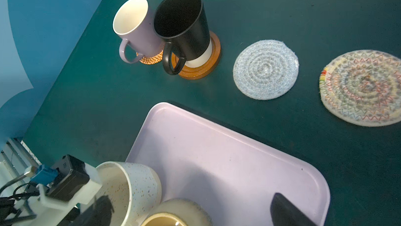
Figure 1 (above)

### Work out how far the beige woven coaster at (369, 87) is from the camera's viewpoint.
~9.1 inches

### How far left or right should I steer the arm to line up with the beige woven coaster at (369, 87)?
10.1 inches to the right

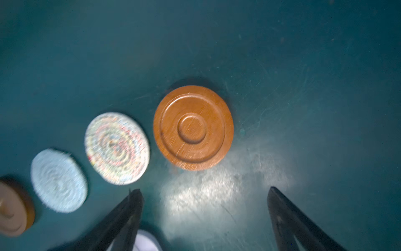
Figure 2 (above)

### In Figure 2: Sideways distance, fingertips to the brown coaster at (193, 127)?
0.3 inches to the left

